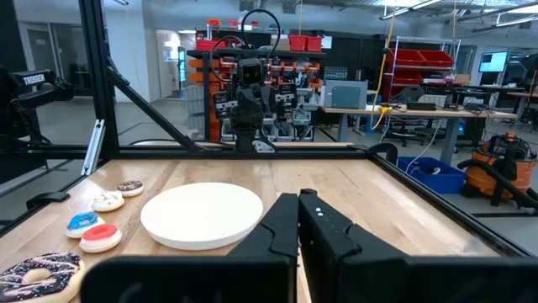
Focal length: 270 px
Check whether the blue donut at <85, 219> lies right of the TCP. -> no
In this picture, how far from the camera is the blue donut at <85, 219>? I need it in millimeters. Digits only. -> 410
